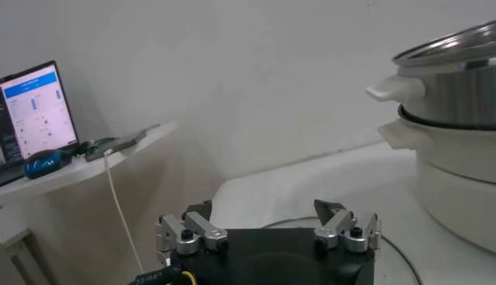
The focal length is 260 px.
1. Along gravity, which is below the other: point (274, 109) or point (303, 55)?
point (274, 109)
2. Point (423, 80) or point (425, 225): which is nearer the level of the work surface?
point (425, 225)
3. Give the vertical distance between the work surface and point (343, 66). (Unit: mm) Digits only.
207
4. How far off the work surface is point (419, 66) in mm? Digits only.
207
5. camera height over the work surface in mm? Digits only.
250
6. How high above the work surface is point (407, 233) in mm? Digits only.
0
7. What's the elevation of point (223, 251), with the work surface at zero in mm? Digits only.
173
